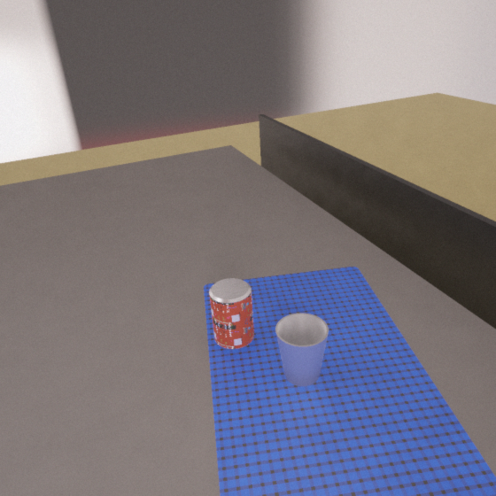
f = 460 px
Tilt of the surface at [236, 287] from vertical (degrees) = 90
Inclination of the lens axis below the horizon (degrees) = 29
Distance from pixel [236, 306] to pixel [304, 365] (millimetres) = 151
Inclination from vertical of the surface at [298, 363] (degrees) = 8
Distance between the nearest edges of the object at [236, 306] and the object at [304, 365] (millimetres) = 74
